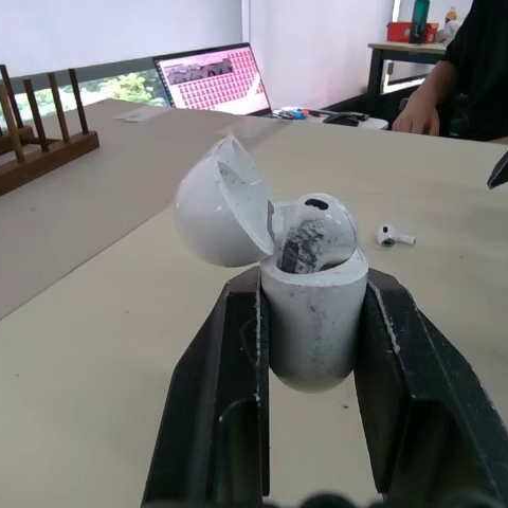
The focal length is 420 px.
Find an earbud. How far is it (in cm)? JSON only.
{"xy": [321, 232], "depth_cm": 7.6}
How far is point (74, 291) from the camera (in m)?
0.261
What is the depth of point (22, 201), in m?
0.370
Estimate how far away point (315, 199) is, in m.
0.082
